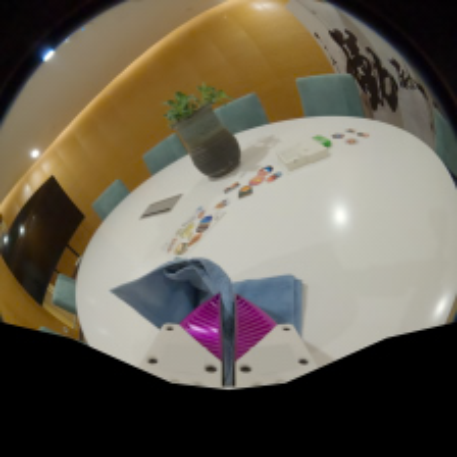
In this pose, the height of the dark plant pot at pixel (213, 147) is 26.3 centimetres.
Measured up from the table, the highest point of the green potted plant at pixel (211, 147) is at 35.1 centimetres.
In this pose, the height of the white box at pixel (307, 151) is 2.9 centimetres.
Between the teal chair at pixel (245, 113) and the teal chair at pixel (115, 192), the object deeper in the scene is the teal chair at pixel (115, 192).
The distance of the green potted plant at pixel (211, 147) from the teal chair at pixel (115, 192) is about 168.4 centimetres.
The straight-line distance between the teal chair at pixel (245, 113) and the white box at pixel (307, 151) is 107.6 centimetres.
